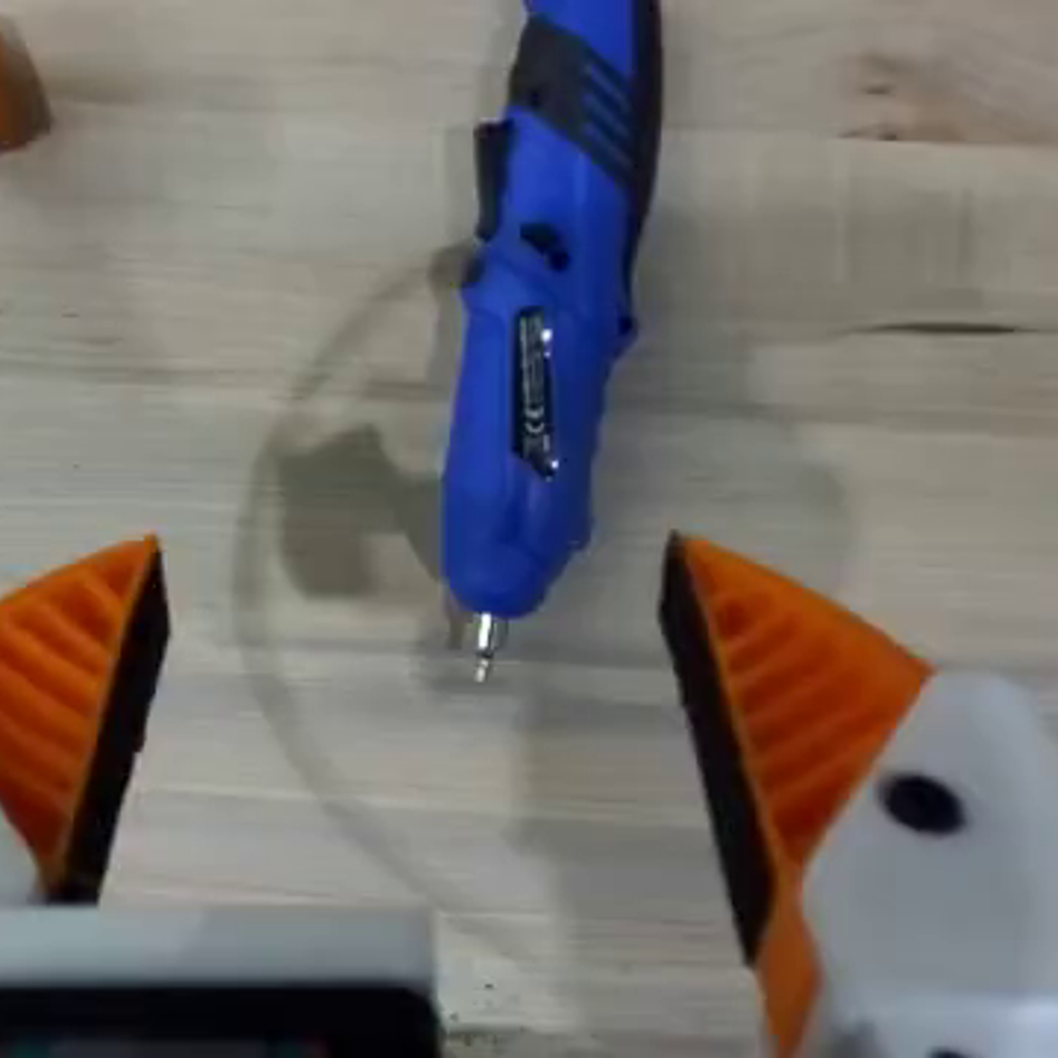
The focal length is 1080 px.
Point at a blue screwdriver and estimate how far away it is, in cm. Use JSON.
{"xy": [571, 142], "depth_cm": 31.1}
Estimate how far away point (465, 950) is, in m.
0.392
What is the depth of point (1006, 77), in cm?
33.9
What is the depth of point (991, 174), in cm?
34.4
